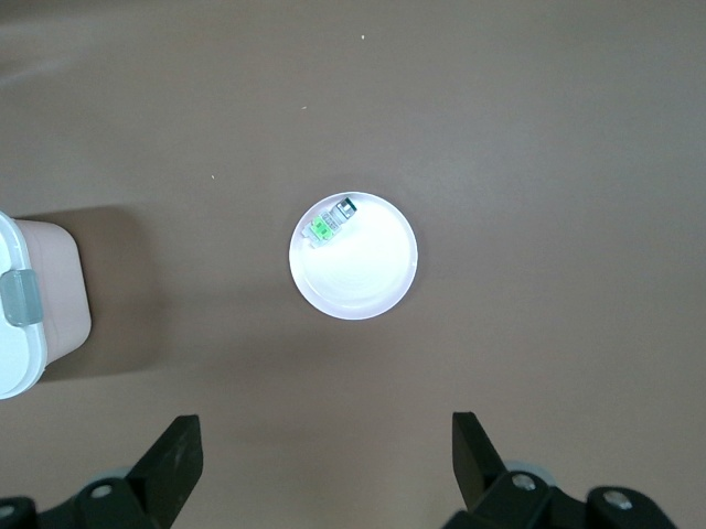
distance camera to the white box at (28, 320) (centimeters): 49.5
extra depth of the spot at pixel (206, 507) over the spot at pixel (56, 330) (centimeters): 13.0
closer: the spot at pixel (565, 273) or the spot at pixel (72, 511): spot at pixel (72, 511)
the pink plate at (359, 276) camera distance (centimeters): 63.3
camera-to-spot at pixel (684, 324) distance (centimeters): 62.5
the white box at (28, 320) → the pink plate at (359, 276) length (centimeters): 41.5
